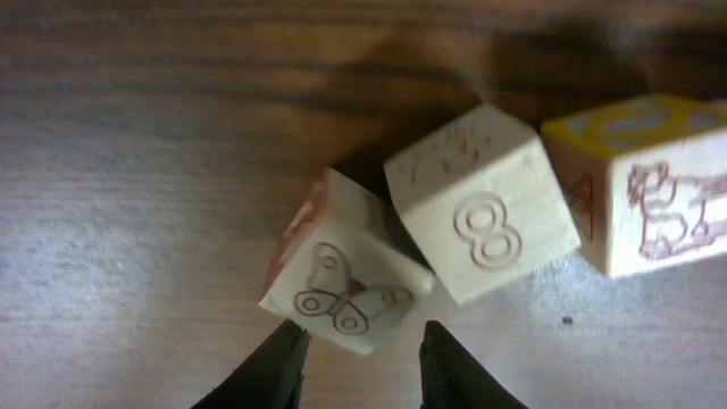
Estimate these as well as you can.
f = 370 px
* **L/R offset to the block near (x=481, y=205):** right: 0.024 m
